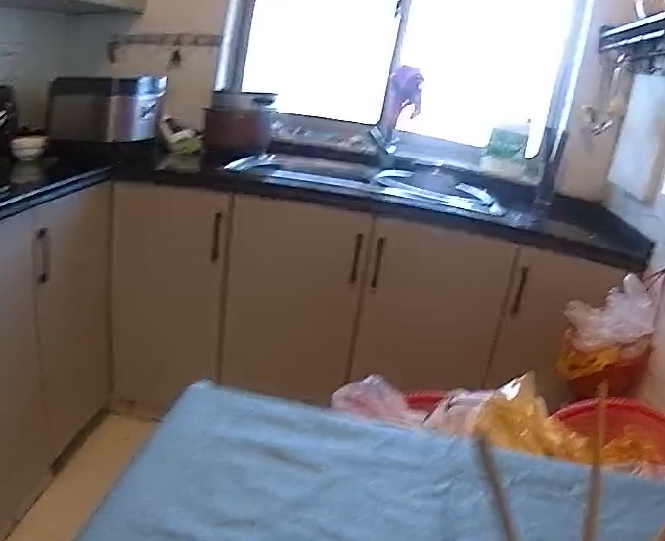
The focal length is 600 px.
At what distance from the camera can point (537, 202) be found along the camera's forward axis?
1857mm

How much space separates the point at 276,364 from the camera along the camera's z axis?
5.500ft

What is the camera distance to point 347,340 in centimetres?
162.0

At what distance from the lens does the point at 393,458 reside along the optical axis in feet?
1.865

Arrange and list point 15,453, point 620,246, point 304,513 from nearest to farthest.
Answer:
1. point 304,513
2. point 15,453
3. point 620,246

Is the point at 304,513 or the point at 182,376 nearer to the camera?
the point at 304,513

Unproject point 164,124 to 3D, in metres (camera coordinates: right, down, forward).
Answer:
(-0.580, -0.523, 2.005)

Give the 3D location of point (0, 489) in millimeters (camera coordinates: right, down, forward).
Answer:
(-806, 467, 1207)

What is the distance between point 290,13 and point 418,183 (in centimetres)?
88.5

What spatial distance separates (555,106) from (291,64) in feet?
3.017

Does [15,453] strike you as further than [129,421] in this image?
No

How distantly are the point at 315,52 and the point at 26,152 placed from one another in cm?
102.8

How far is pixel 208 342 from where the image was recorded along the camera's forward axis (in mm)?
1693

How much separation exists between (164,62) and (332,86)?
23.93 inches

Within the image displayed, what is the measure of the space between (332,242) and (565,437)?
80.5 centimetres

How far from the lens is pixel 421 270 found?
1.533m

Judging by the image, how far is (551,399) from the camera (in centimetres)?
156.2

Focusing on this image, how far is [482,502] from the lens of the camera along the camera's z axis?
0.517 meters

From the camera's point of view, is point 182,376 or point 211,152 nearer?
point 182,376

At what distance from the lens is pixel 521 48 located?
193.0cm

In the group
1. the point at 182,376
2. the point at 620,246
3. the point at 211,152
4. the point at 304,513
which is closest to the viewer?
the point at 304,513

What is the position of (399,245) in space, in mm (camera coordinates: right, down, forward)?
(168, -66, 1524)

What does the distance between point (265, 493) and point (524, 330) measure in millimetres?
1181
